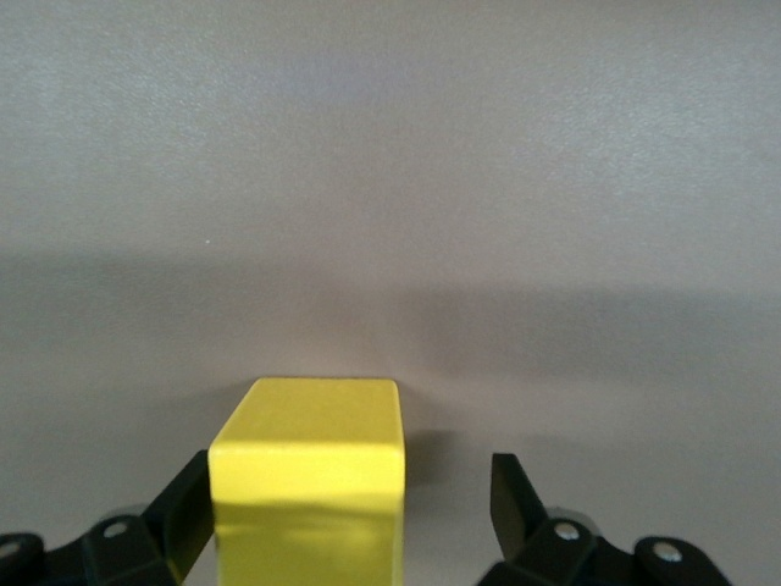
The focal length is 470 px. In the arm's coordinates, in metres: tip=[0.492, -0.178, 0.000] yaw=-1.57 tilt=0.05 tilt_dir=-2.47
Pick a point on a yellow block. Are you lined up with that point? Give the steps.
Yellow block: at (308, 457)
Where the gripper would land: (362, 466)
Gap right in the image ≈ -0.012 m
Gap up in the image ≈ 0.024 m
Image right, in the arm's axes = (cos(yaw), sin(yaw)) = (cos(-1.57), sin(-1.57)) = (0.001, -1.000)
Image up, in the arm's axes = (-sin(yaw), cos(yaw)) = (1.000, 0.001)
Move = gap right * image right + gap up * image up = -0.012 * (0.001, -1.000) + 0.024 * (1.000, 0.001) = (0.024, 0.012) m
New position = tip + move = (0.492, -0.178) + (0.024, 0.012) = (0.516, -0.166) m
Distance to move = sqrt(0.024^2 + 0.012^2) = 0.027 m
Lined up (within 0.02 m)? 0.027 >= 0.02, so no
